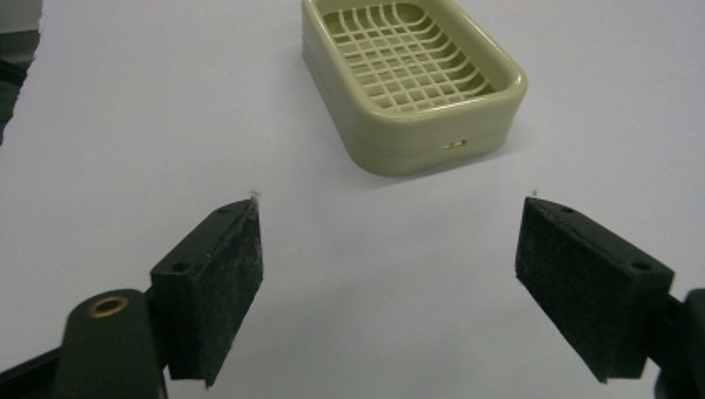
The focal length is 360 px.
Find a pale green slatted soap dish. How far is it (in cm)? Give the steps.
Position in the image: (421, 85)
Endpoints: (318, 88), (526, 88)
Span in pixels = 526 − 318 = 208 px
Actual span ≈ 10.1 cm
Depth = focal length × actual span ÷ span in pixels = 360 × 10.1 ÷ 208 = 17.5 cm
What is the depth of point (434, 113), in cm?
15.0
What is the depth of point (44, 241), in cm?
14.2
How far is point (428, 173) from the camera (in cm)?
17.1
